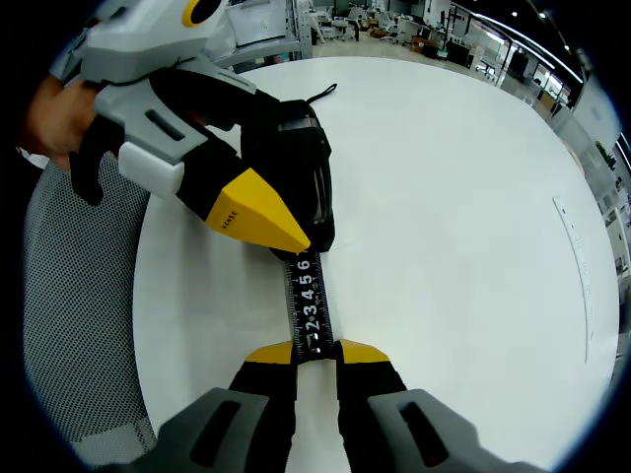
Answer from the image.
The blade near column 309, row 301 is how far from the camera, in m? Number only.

0.121

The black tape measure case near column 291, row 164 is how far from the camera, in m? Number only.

0.092

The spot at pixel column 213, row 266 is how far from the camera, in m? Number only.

0.150

